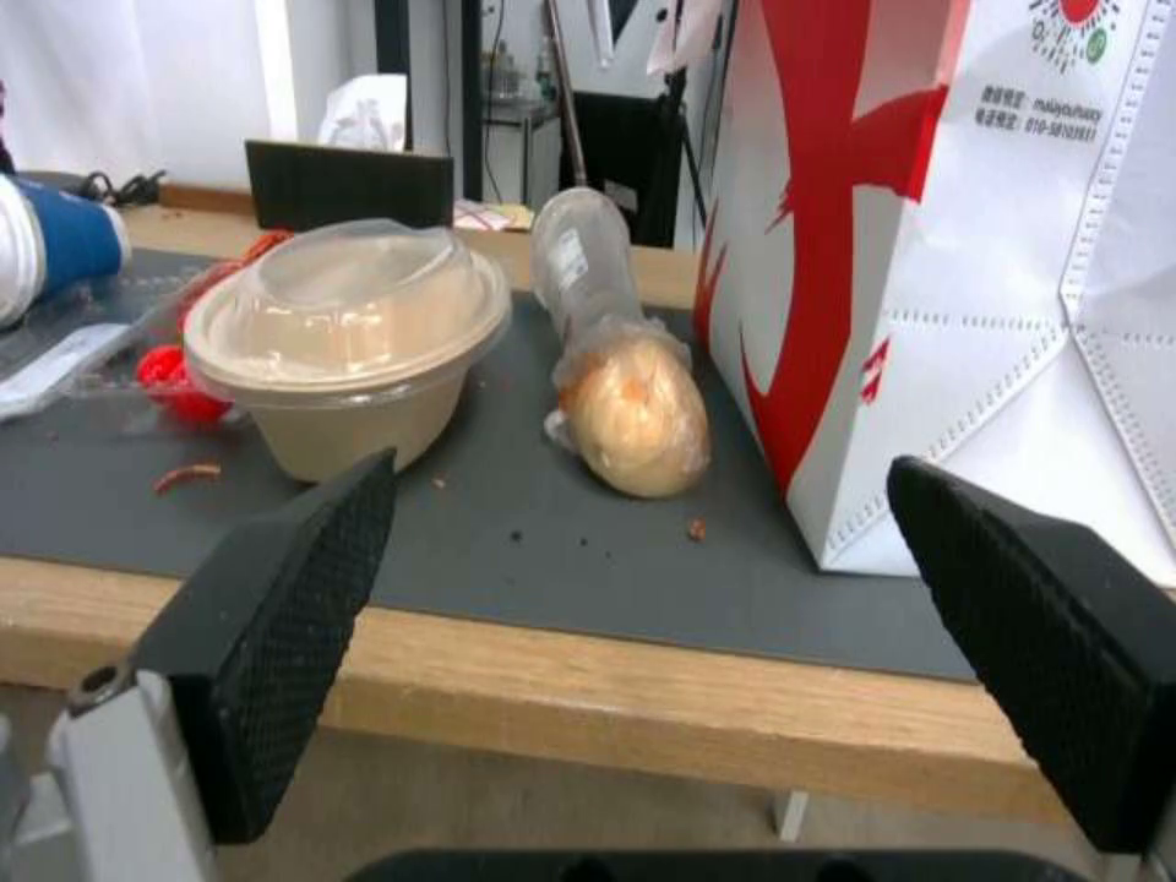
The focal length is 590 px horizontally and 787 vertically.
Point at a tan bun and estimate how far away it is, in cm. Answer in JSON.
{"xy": [635, 408], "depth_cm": 31.7}
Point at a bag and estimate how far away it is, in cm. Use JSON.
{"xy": [937, 273], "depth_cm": 24.0}
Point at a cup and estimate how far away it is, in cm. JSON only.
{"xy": [59, 237], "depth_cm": 45.7}
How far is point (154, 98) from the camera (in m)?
0.768
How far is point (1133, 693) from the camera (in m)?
0.070
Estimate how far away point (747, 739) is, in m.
0.203
